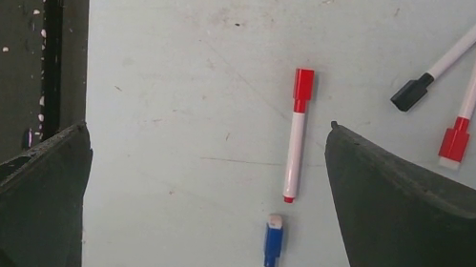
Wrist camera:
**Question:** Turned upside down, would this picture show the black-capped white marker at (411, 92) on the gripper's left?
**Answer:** Yes

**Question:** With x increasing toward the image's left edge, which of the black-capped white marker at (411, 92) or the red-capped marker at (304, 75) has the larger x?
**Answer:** The red-capped marker

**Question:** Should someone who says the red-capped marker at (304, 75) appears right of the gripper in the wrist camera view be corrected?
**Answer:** No

